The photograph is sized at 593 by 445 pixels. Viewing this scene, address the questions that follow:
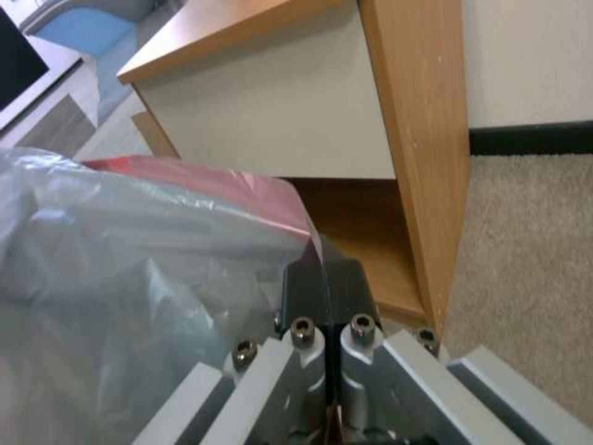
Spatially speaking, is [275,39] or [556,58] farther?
[556,58]

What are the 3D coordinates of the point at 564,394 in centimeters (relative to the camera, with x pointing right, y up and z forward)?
(36.6, -17.5, 40.7)

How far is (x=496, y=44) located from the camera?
1.777 feet

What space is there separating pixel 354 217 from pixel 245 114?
0.31 meters

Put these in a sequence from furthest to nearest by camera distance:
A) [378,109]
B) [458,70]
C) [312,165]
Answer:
[458,70] → [312,165] → [378,109]

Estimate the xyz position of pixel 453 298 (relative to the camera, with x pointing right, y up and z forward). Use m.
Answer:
(0.280, -0.100, 0.534)

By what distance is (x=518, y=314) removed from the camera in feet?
1.57

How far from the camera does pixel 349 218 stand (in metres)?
0.63

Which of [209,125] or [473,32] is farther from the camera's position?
[473,32]

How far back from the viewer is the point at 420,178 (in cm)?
35.2

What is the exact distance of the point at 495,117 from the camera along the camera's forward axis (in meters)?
0.62

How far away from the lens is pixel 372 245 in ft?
1.88

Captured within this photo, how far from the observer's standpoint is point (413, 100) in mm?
319

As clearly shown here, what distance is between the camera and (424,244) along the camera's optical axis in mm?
384

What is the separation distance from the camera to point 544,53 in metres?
0.52

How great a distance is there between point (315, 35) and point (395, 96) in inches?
3.30

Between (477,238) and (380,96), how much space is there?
0.41m

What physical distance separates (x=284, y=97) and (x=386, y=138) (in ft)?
0.39

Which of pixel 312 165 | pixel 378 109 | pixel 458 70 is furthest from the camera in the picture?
pixel 458 70

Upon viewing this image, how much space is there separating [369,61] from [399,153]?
0.262 feet

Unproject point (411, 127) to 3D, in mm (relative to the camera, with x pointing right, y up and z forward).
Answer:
(122, 76, 318)

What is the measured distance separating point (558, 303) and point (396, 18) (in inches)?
17.37

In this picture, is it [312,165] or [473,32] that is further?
[473,32]
